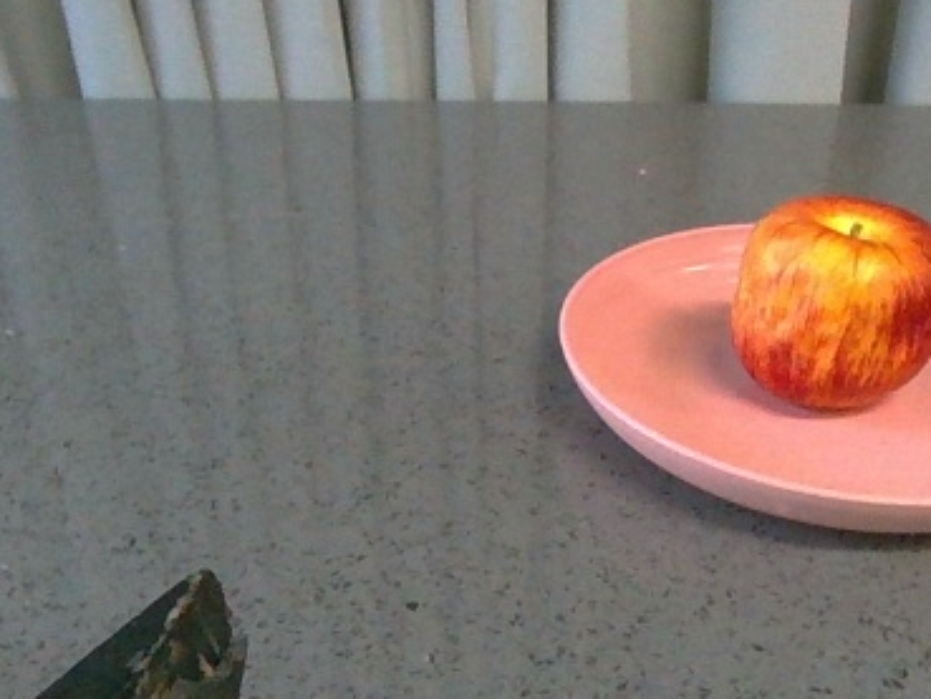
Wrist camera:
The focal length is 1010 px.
* **fingertip distance (the apple at (838, 306)) (cm):** 23
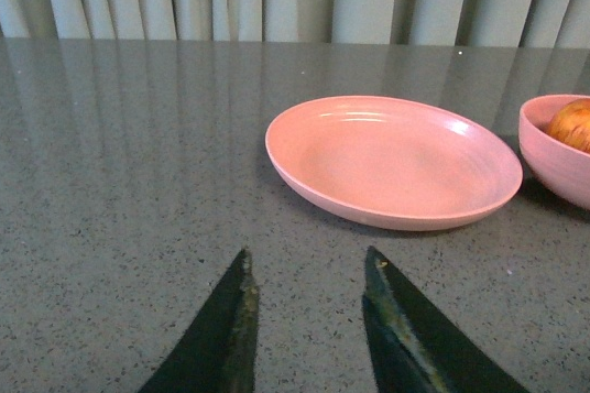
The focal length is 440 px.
* **fingertip distance (the plate at (384, 162)) (cm):** 28
